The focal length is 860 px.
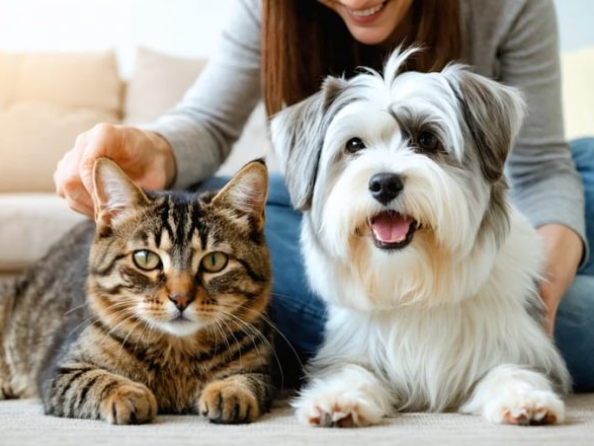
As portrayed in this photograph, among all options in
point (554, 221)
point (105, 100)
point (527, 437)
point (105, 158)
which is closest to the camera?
point (527, 437)

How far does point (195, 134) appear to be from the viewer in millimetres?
2284

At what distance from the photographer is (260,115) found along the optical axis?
13.5ft

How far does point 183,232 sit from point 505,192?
663 millimetres

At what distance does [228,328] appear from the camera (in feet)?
5.94

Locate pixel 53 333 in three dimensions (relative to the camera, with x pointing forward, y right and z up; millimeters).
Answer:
(2053, -579, -263)

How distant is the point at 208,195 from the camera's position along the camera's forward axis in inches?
73.9

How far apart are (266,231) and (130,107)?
6.67 feet

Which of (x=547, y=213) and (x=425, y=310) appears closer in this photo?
(x=425, y=310)

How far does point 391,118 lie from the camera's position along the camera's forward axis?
170 cm

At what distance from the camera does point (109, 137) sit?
195 centimetres

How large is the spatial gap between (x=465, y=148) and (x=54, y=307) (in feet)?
3.63

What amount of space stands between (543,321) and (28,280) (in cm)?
139

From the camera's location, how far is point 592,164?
234cm

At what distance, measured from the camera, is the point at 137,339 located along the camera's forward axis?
5.85 feet

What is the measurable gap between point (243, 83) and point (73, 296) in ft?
2.53

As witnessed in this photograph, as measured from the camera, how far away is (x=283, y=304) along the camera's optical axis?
2229 millimetres

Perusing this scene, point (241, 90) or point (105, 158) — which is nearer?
point (105, 158)

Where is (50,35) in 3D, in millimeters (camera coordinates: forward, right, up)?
(4533, -1293, 978)

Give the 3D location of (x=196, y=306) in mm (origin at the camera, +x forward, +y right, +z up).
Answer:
(1680, -195, -162)

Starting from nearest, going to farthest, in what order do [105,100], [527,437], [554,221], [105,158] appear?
[527,437] → [105,158] → [554,221] → [105,100]

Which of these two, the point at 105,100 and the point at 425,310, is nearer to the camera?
the point at 425,310

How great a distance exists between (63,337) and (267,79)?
812 mm
